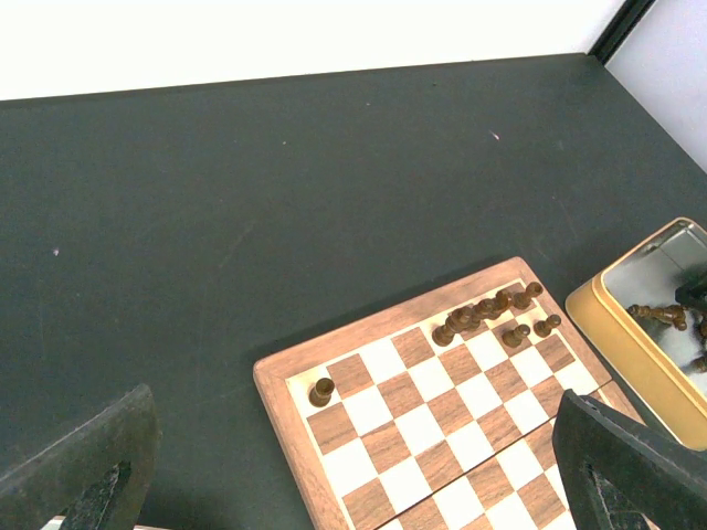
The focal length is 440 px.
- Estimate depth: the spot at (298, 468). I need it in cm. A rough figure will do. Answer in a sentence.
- It's about 30 centimeters away.
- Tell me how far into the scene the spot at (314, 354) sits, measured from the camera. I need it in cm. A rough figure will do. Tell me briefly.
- 35 centimeters from the camera.
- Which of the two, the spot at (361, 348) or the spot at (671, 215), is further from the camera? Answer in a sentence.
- The more distant is the spot at (671, 215).
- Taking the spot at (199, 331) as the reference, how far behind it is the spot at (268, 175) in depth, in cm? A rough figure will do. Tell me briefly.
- 10 centimeters farther.
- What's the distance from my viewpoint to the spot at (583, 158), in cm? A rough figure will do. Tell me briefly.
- Estimated at 59 centimeters.
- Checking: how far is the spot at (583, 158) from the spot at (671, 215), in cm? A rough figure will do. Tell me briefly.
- Approximately 13 centimeters.
